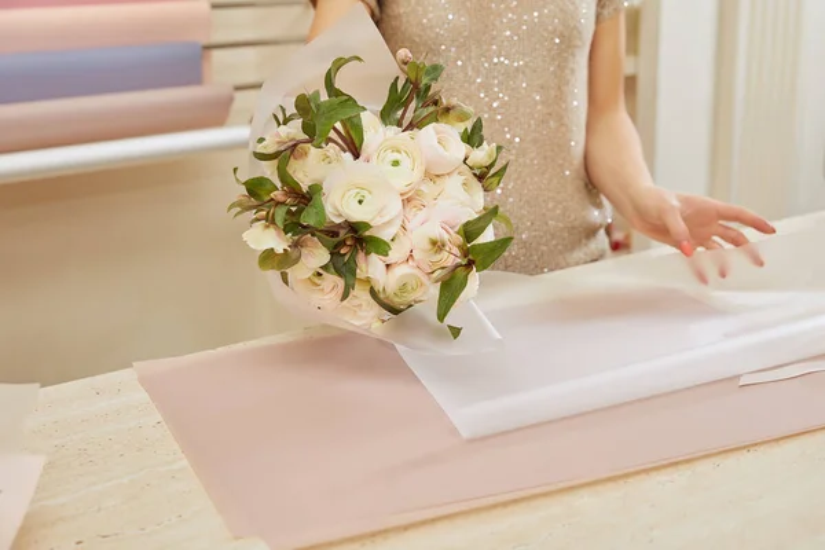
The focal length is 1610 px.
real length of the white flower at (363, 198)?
0.09 m
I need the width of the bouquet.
0.28 m
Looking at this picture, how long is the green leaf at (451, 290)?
0.06 m
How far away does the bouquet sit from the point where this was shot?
1.61 m
